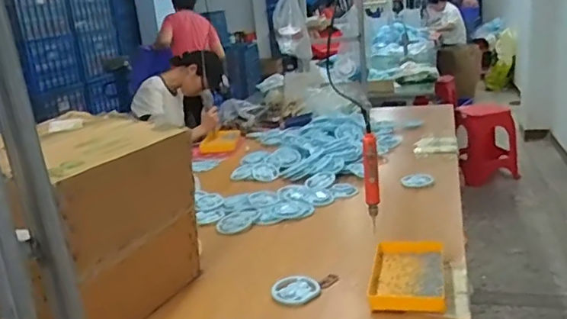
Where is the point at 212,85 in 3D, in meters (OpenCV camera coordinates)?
(-0.294, -0.306, 2.231)

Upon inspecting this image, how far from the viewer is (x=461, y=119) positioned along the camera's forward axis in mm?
2509

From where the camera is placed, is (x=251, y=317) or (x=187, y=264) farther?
(x=187, y=264)

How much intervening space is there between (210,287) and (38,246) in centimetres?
64.9

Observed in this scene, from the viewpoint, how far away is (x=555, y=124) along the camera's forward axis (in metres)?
2.504

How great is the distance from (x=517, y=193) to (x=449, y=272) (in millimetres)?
1457

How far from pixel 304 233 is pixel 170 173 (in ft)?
1.528

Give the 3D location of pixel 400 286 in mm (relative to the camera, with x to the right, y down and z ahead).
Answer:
(227, 246, 1051)

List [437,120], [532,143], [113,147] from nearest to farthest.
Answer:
1. [113,147]
2. [437,120]
3. [532,143]

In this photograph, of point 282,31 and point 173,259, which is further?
point 282,31

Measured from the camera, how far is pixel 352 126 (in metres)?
1.836

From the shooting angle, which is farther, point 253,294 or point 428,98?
point 428,98

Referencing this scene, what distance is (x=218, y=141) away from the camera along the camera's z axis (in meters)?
2.114

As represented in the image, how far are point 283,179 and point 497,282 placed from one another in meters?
1.037

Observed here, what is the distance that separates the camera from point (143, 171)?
100.9 cm

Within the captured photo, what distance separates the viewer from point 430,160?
1.723 metres

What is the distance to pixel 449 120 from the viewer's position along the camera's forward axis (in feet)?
6.674

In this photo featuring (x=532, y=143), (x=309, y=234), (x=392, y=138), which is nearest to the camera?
(x=309, y=234)

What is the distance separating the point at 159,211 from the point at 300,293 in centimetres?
32.3

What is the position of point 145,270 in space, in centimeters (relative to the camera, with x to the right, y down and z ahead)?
(-26.8, 21.5, 104.8)

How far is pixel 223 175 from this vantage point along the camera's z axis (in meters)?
1.878

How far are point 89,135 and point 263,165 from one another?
763mm

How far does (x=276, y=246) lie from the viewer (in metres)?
1.362
